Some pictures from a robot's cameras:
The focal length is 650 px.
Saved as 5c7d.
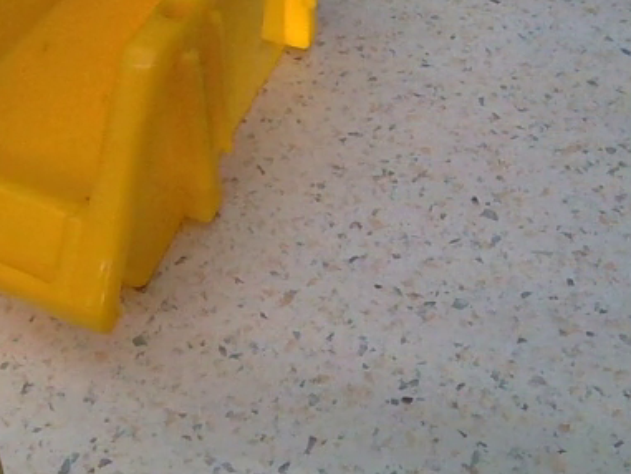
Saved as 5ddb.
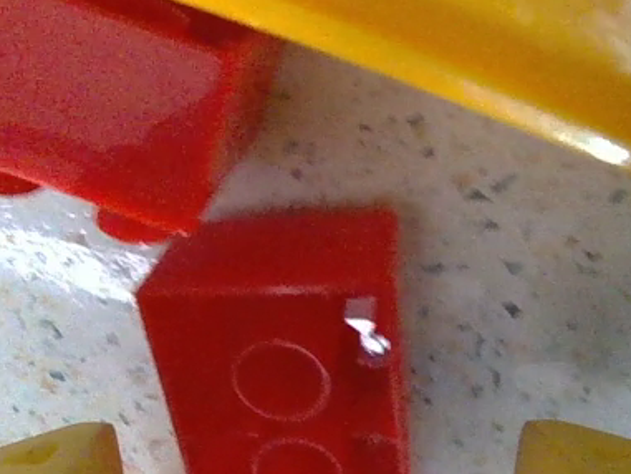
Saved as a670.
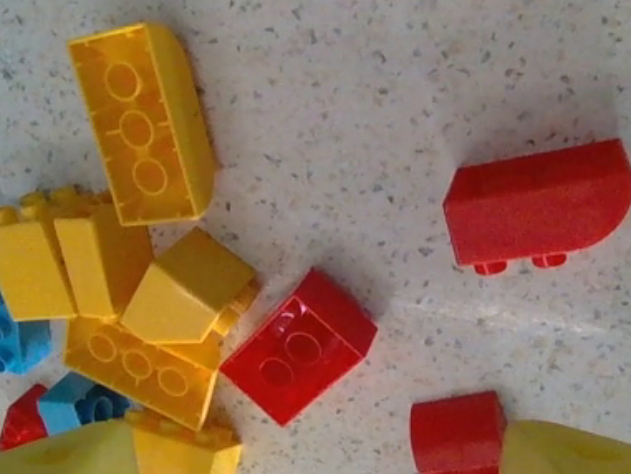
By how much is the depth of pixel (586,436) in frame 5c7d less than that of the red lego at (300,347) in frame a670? 53 millimetres
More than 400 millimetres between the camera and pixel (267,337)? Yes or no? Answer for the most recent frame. no
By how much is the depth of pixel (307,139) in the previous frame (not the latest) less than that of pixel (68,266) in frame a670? 136 millimetres
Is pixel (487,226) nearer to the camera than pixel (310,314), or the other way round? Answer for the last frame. pixel (487,226)
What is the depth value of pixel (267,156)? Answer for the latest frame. about 221 millimetres
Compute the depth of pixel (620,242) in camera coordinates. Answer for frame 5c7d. about 203 millimetres
